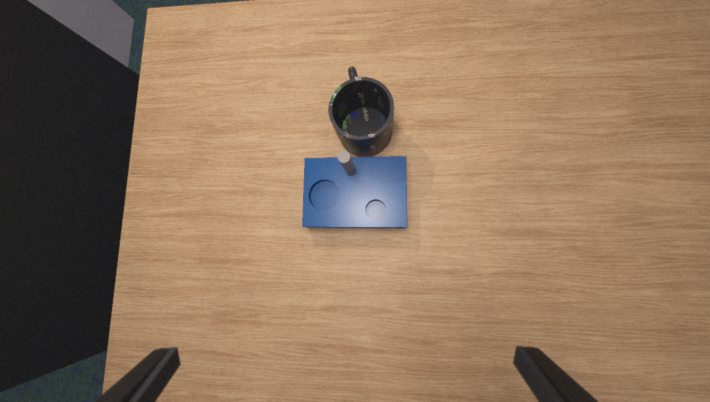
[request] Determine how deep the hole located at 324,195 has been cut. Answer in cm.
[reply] About 1.0 cm
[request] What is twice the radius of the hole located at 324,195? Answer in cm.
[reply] About 3.8 cm
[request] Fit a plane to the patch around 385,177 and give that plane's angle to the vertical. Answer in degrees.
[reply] About 90 deg
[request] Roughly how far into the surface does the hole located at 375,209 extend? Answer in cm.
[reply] About 1.2 cm
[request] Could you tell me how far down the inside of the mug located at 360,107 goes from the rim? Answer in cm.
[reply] About 6.7 cm
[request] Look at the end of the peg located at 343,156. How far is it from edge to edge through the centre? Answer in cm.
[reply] About 1.3 cm
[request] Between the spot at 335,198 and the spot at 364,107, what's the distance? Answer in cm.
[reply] About 12.8 cm
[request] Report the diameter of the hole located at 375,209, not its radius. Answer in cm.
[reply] About 2.5 cm
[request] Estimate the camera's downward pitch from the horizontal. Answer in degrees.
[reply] About 80 deg
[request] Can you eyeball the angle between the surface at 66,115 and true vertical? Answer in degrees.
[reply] About 0 deg
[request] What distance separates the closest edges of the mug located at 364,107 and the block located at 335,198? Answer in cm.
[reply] About 0.6 cm
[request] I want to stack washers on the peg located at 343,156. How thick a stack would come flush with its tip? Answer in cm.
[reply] About 6.1 cm
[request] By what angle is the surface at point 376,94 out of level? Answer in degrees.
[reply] About 90 deg
